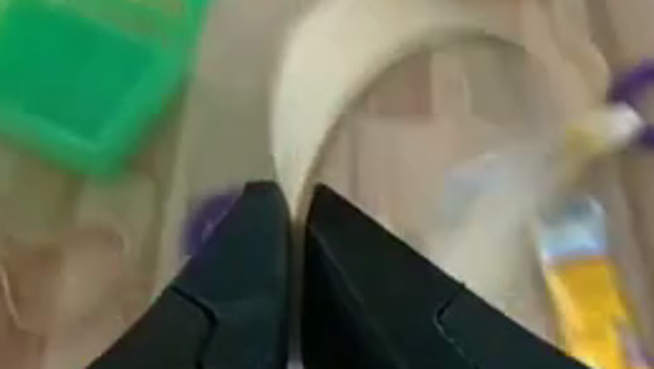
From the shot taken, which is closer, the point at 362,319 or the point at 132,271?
the point at 362,319

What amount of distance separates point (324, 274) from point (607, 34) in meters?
0.432

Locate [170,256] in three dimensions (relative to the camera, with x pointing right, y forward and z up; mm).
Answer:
(-76, 394, -34)

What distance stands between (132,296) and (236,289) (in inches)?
12.63

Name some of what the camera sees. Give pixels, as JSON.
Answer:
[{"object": "pale tan band", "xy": [367, 72]}]

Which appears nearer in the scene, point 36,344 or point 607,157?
point 36,344

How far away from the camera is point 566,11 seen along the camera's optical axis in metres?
0.484

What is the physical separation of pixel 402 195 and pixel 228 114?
0.331 ft

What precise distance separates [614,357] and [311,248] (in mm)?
295

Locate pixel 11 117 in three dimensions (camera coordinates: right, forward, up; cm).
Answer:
(-14.7, 36.3, 3.0)

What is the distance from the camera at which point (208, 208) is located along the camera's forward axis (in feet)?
1.328

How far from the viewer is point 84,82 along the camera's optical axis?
44.2cm

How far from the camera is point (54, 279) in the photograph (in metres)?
0.385

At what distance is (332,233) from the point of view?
0.298ft

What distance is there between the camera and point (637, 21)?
482 mm

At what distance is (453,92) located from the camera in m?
0.450

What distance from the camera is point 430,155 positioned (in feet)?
1.409
